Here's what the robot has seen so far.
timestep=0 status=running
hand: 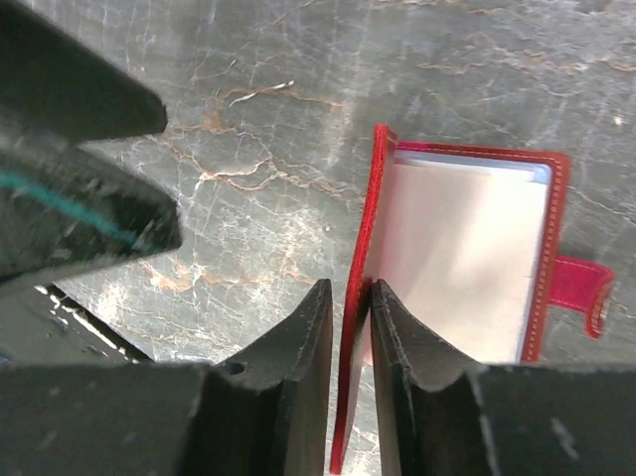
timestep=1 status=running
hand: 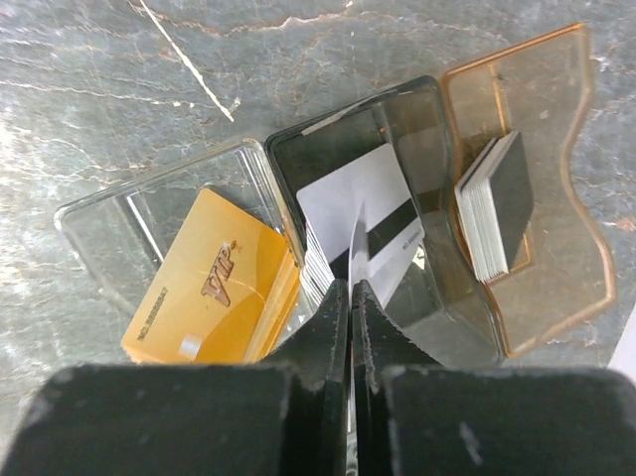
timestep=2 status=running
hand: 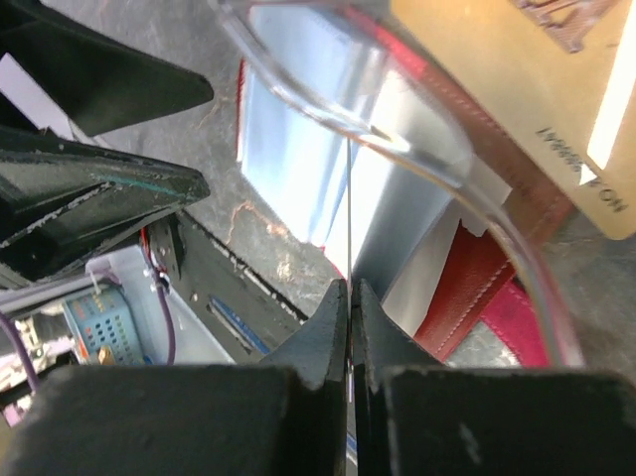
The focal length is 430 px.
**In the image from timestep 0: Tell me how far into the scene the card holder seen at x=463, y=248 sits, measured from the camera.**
17.5 cm.

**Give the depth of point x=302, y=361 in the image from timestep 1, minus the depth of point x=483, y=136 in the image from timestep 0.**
-9.7 cm.

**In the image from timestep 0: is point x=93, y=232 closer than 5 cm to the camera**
No.

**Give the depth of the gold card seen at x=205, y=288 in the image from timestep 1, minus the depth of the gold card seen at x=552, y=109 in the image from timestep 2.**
12.3 cm.

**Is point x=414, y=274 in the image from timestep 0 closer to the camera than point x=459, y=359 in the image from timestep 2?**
No.

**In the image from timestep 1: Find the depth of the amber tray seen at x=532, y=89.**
26.2 cm.

